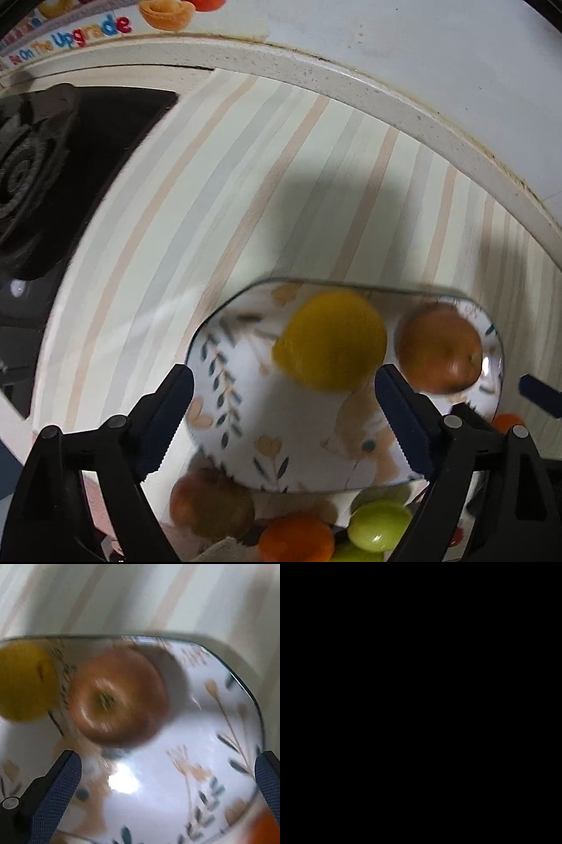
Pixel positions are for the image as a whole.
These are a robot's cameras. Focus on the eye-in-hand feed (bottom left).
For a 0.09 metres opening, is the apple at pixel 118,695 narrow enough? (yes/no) yes
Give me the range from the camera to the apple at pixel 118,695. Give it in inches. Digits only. 4.8
